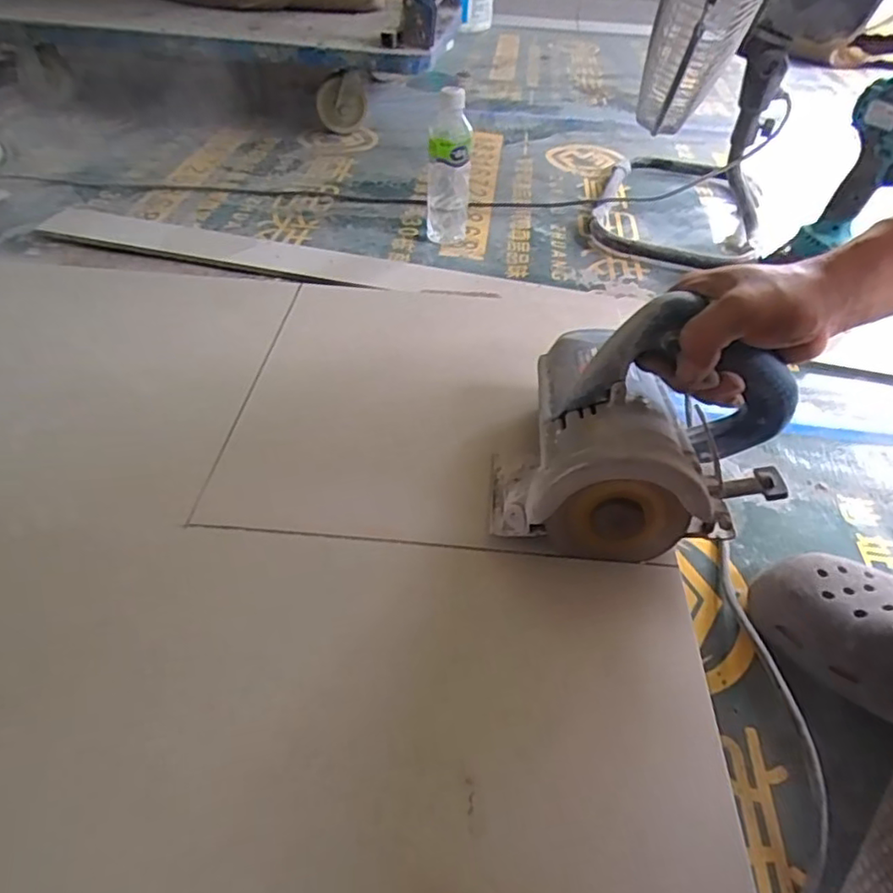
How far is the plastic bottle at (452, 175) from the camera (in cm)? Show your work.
Edges: (452, 85), (448, 244)
Physical size: about 22.3 cm
Size in the image = sqrt((452 - 448)^2 + (244 - 85)^2) = 159 px
Focal length: about 620 px
Distance from the camera = focal length * physical size / size in the image = 620 * 22.3 / 159 = 87.0 cm
